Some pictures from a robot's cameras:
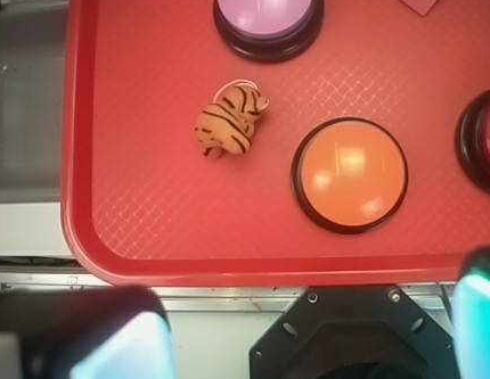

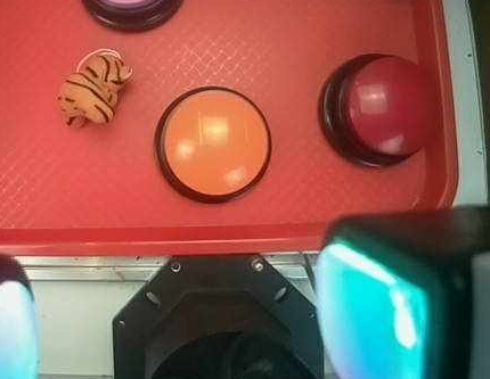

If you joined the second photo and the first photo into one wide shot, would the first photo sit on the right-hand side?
No.

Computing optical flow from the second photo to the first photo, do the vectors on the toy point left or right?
Right.

